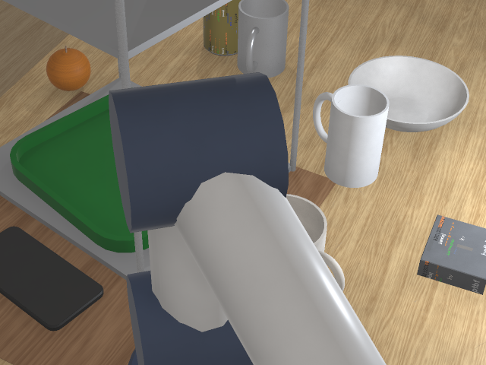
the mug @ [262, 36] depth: 48.4 inches
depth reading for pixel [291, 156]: 43.2 inches
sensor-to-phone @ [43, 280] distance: 37.3 inches
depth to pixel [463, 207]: 42.0 inches
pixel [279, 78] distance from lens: 50.3 inches
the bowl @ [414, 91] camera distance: 49.0 inches
